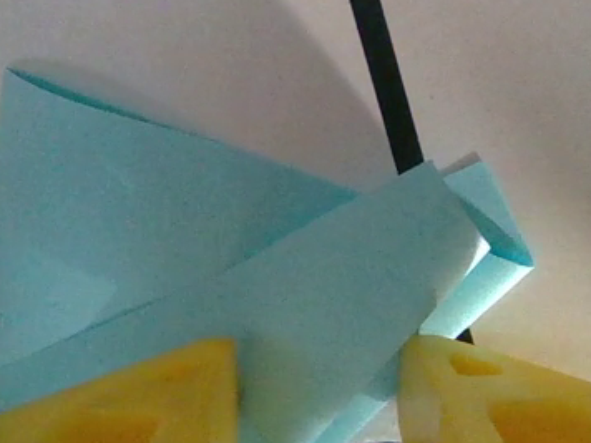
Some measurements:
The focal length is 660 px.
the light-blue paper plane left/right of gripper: left
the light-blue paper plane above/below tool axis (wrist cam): up 0.5 inches
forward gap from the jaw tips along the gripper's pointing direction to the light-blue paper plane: 0.6 inches
